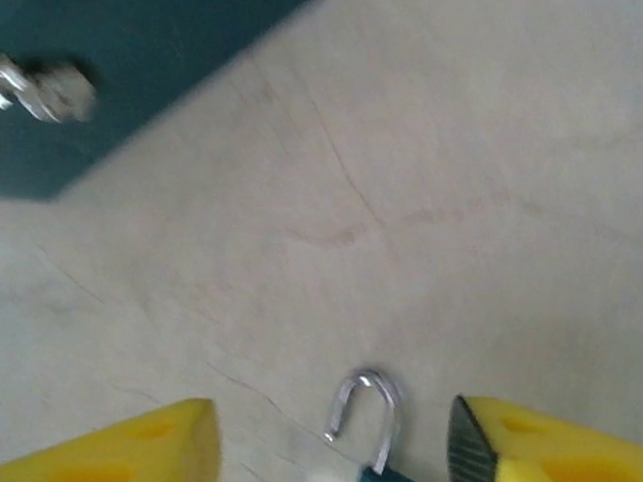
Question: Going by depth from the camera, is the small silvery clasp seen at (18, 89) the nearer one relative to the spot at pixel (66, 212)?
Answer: yep

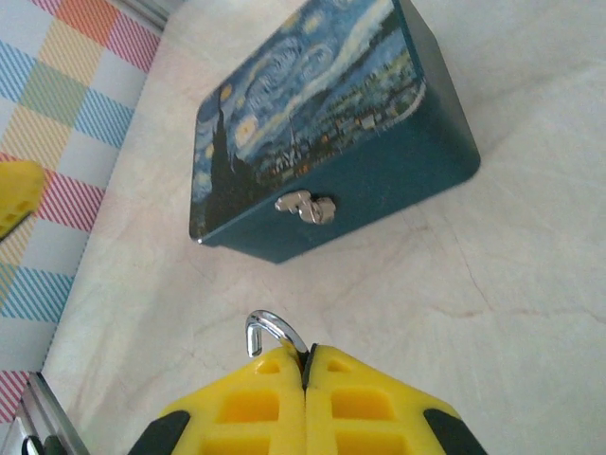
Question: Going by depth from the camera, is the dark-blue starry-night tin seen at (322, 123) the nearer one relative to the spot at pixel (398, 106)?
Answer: nope

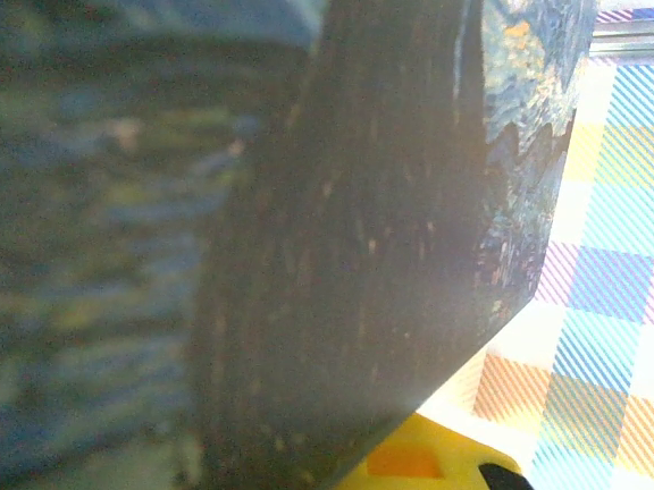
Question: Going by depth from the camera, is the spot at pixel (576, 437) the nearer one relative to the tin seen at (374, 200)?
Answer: nope

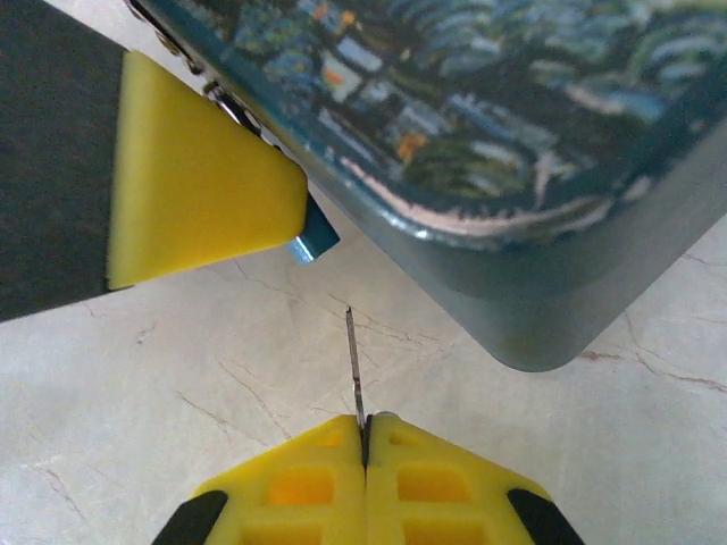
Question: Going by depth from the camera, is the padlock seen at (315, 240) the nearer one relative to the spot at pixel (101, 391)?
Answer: yep

